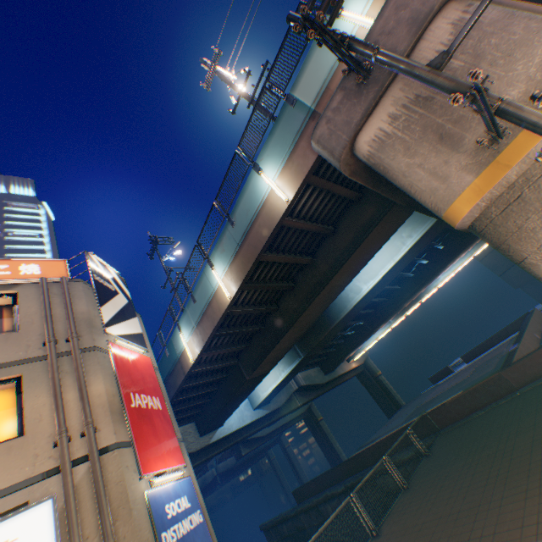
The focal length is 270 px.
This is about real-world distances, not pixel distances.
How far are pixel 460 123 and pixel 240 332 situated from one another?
1240 centimetres

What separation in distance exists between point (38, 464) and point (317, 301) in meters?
10.8

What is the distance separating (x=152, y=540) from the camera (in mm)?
6348

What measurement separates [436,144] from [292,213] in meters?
5.57

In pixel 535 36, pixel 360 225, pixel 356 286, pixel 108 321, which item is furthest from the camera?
pixel 356 286

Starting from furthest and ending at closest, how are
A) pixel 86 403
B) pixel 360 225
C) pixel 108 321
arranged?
pixel 360 225 → pixel 108 321 → pixel 86 403

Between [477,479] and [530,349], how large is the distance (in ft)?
39.7

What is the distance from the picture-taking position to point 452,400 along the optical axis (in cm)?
1334

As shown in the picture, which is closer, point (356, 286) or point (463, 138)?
point (463, 138)

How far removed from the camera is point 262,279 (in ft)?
40.7

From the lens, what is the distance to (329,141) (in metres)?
7.19

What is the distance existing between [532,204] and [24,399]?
1164 centimetres

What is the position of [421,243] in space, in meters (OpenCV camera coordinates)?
(8.55, -1.57, 15.41)

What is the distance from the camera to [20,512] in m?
5.36

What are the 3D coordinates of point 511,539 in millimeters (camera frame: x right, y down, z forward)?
(4338, 4841, 4879)

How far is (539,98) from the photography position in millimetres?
2307

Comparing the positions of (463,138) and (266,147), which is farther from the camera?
(266,147)

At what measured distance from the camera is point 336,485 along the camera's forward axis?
1788 centimetres

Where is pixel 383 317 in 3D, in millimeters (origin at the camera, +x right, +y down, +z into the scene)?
(11335, 4662, 27375)

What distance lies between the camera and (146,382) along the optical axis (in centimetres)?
1004

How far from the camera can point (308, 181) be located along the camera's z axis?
9.08 m

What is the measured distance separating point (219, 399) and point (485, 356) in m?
26.0

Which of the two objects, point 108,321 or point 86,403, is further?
point 108,321
